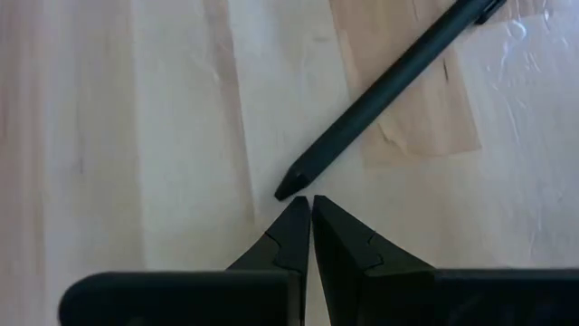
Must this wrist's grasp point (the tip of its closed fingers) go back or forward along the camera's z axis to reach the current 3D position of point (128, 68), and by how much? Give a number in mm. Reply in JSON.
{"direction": "forward", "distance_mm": 22}

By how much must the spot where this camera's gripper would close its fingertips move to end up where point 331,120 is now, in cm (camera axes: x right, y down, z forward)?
(0.7, -3.4, 0.6)

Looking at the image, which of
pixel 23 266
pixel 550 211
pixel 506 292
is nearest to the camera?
pixel 506 292

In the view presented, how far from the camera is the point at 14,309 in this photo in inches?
4.67

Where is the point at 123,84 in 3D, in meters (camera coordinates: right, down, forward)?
(-0.073, -0.034, 0.130)

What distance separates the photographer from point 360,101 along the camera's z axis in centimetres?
11.1

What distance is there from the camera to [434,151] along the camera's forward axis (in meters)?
0.109

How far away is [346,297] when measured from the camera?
6.8 centimetres

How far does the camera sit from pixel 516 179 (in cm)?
10.4

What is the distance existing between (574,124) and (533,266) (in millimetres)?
53

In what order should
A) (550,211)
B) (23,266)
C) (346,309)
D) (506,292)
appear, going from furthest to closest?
(23,266)
(550,211)
(346,309)
(506,292)

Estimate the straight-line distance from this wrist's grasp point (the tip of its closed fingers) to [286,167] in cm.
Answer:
2.0

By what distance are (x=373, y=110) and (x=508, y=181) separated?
54 millimetres

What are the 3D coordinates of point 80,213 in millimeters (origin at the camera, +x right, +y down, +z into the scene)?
(-87, 22, 122)

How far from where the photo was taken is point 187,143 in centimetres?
12.1

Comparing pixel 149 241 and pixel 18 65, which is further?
pixel 18 65

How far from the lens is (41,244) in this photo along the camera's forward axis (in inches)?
4.80

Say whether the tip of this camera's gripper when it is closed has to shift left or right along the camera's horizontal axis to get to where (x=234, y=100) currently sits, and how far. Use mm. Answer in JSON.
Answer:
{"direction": "left", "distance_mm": 33}

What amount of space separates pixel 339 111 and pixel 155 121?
0.077 m

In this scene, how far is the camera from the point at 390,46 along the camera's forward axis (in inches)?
4.62

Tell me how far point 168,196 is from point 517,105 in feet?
0.454

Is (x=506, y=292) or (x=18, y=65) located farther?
(x=18, y=65)

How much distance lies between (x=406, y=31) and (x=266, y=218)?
9.3 centimetres

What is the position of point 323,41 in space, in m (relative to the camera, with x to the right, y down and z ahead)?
(0.015, -0.050, 0.121)

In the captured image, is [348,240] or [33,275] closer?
[348,240]

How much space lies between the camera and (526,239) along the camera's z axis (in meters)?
0.100

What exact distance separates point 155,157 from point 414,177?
103mm
